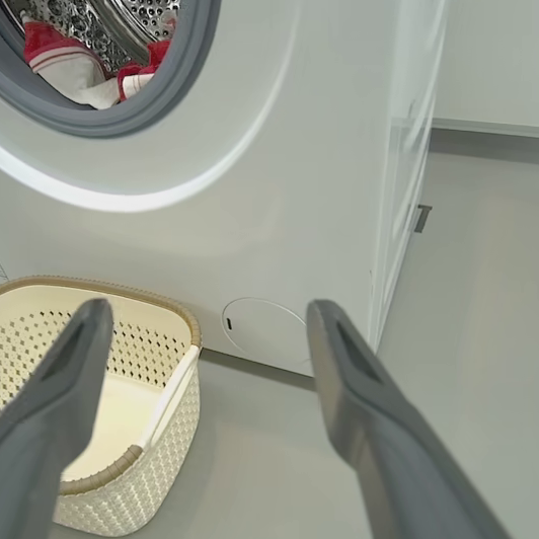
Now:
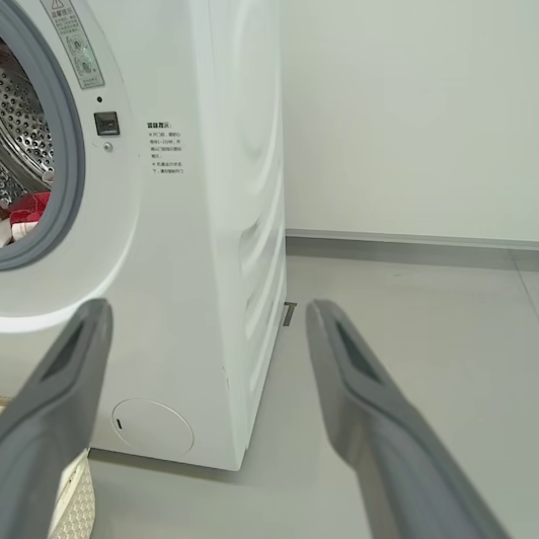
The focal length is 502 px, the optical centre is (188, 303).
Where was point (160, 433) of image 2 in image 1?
[273, 339]
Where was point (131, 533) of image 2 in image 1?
[232, 441]
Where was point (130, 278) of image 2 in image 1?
[263, 151]
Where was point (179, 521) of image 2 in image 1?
[286, 435]
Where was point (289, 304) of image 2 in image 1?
[423, 207]
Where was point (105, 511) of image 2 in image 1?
[210, 414]
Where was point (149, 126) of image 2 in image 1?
out of view
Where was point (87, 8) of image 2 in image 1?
out of view
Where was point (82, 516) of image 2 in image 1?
[185, 419]
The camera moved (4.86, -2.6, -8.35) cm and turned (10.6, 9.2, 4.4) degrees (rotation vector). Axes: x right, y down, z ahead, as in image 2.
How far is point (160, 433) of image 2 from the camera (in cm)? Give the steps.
Match in image 1: (273, 339)
Lens distortion: small
With the camera's turn undone = (273, 339) rotated by (-10.6, -9.2, -4.4) degrees = (199, 430)
Parallax in x = 199 - 160 = 39 px
Pixels from centre = 199 - 188 = 11 px
Depth = (focal length * move right - pixels from centre * move ahead) / parallax = (502 * 4.86 - 11 * (-8.35)) / 39 = (2439.72 - (-91.85)) / 39 = 2531.57 / 39 = 64.9 cm
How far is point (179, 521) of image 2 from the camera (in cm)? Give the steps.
Match in image 1: (286, 435)
Lens distortion: small
With the camera's turn undone = (286, 435) rotated by (-10.6, -9.2, -4.4) degrees = (222, 531)
Parallax in x = 222 - 179 = 43 px
Pixels from centre = 222 - 188 = 34 px
Depth = (focal length * move right - pixels from centre * move ahead) / parallax = (502 * 4.86 - 34 * (-8.35)) / 43 = (2439.72 - (-283.9)) / 43 = 2723.62 / 43 = 63.3 cm
